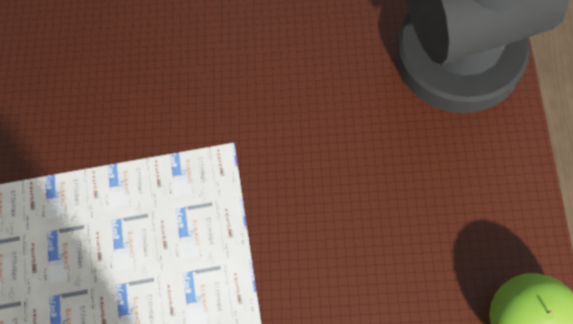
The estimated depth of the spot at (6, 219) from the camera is 708 mm.
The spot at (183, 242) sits 688 mm from the camera.
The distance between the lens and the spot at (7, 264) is 691 mm.
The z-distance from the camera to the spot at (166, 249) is 687 mm.
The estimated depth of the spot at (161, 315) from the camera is 664 mm.
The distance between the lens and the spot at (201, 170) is 714 mm.
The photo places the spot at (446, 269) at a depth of 664 mm.
